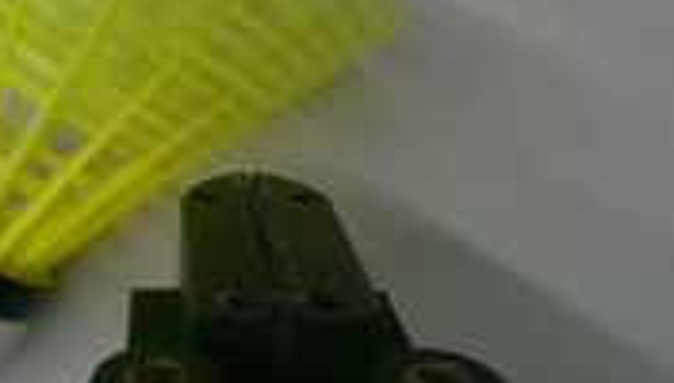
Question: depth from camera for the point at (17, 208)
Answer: The point at (17, 208) has a depth from the camera of 11 cm.

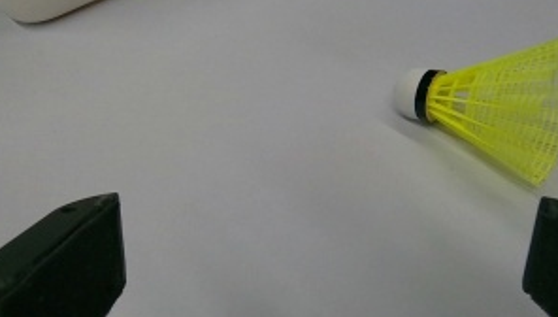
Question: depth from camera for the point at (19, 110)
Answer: The point at (19, 110) has a depth from the camera of 27 cm.

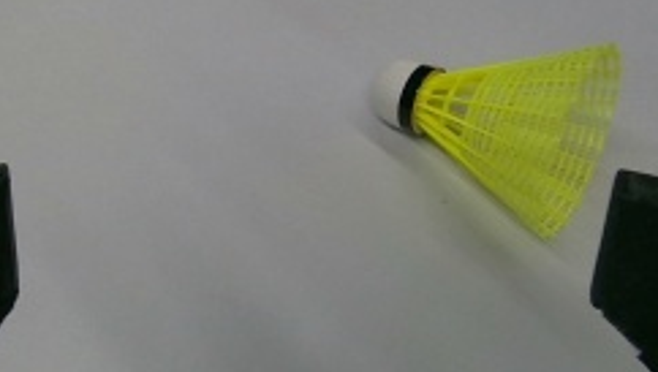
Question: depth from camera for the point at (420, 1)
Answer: The point at (420, 1) has a depth from the camera of 28 cm.

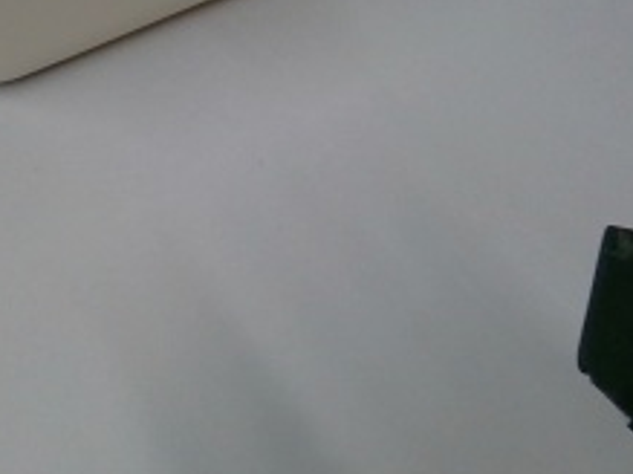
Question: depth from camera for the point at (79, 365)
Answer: The point at (79, 365) has a depth from the camera of 22 cm.

